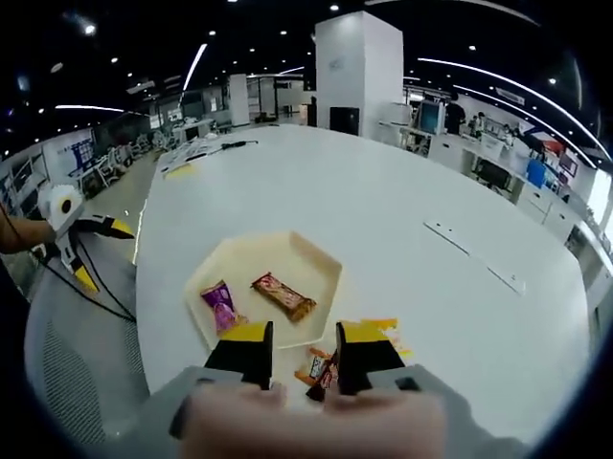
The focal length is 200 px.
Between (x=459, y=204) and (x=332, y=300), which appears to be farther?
(x=459, y=204)

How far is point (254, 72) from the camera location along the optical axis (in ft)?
15.927

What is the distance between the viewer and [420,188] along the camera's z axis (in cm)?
54.5

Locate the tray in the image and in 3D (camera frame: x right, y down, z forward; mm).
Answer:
(316, 257), at (18, 36, 298)

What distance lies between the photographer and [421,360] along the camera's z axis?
179 millimetres

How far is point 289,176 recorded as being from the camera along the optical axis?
60.7cm

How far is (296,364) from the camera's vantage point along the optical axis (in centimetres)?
19.2

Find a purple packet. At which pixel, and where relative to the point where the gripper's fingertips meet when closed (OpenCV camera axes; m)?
[221, 306], offset (-0.114, 0.035, 0.097)

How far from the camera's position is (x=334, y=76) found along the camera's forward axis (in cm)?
236.5

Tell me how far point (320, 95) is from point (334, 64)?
631 mm

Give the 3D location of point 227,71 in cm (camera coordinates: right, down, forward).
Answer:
(-246.3, -521.2, 455.2)

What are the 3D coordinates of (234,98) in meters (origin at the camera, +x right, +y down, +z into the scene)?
(-2.219, -4.265, 5.074)

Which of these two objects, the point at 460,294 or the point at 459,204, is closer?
the point at 460,294

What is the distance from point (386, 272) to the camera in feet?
0.978

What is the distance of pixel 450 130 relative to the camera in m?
2.923

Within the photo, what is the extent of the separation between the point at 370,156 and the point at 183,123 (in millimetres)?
5972

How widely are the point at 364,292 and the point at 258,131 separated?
5.005 ft

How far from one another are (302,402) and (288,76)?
23.883ft

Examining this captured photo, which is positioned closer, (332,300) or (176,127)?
(332,300)
